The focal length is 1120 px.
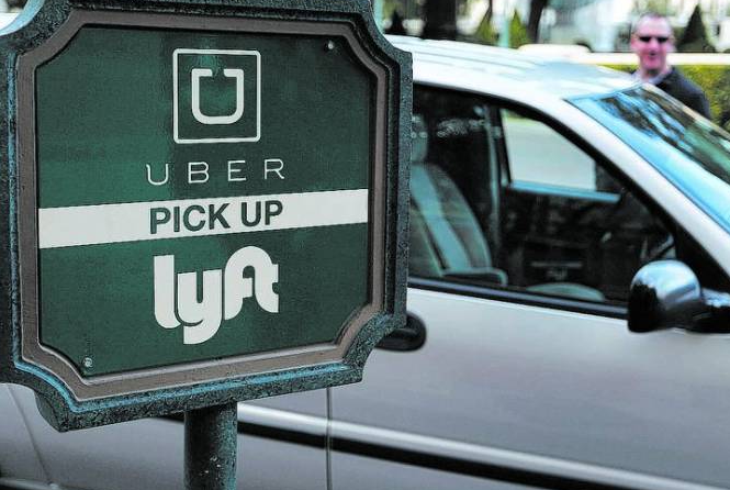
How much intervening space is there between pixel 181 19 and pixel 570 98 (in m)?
1.92

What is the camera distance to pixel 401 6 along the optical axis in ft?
159

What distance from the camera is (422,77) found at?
3173mm

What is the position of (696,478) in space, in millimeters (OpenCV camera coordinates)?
(793, 558, 2678)

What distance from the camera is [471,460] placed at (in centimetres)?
285

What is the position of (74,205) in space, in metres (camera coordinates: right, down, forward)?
(-0.33, -0.04, 1.26)

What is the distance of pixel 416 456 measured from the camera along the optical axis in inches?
114

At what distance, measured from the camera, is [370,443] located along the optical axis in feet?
9.58

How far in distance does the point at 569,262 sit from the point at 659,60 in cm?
212

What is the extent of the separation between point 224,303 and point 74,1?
39 centimetres

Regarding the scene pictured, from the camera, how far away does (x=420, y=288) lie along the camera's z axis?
2931 millimetres

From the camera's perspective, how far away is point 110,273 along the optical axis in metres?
1.30

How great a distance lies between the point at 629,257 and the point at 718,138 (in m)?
0.57

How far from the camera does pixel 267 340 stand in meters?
1.41

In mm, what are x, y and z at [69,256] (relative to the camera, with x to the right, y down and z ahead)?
(-334, 13, 1275)

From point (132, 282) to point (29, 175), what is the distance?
17 centimetres

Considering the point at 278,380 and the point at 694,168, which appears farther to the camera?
the point at 694,168

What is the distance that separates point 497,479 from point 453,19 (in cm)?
2575

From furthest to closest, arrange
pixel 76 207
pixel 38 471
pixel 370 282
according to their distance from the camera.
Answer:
pixel 38 471 → pixel 370 282 → pixel 76 207

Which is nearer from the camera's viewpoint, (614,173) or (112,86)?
(112,86)

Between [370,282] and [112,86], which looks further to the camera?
[370,282]

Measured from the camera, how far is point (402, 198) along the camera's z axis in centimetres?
151

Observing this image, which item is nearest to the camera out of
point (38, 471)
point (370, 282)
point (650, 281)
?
point (370, 282)
